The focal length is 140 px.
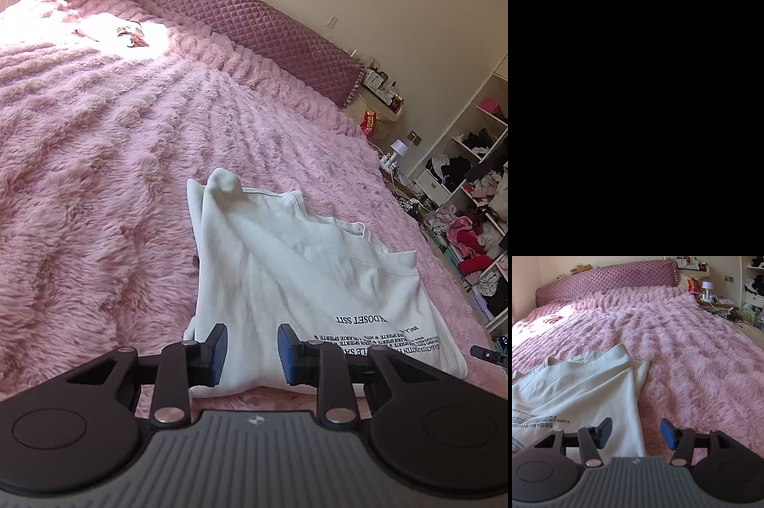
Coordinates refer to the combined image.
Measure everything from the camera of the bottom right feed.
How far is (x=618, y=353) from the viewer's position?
37.4cm

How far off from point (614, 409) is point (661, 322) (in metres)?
0.513

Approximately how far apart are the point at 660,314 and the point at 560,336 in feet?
1.912

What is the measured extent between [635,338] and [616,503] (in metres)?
0.491

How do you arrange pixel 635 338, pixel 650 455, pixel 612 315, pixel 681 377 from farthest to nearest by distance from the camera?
pixel 612 315 → pixel 635 338 → pixel 681 377 → pixel 650 455

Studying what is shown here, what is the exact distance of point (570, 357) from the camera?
1.470 feet

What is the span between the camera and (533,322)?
1232 millimetres

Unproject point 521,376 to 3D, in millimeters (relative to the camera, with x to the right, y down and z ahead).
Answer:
(-420, -24, 397)

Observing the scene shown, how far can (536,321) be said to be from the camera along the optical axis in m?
1.115

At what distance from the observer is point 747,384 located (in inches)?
9.32

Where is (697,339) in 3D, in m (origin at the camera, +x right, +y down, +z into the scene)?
(0.202, -0.144, 0.445)

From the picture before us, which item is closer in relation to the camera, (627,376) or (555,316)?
(627,376)

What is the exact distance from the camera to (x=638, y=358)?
15.15 inches

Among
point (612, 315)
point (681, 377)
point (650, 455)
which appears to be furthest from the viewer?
point (612, 315)

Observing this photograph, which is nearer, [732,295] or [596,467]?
[596,467]

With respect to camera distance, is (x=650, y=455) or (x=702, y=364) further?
(x=702, y=364)

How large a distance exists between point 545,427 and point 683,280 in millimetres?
1945

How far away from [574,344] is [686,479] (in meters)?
0.635

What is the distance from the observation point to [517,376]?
0.391 metres

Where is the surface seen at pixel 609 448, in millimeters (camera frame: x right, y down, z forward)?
(-41, 96, 191)

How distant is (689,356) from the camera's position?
0.362 m

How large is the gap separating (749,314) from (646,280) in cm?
158.9

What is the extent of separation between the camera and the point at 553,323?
110.0 cm
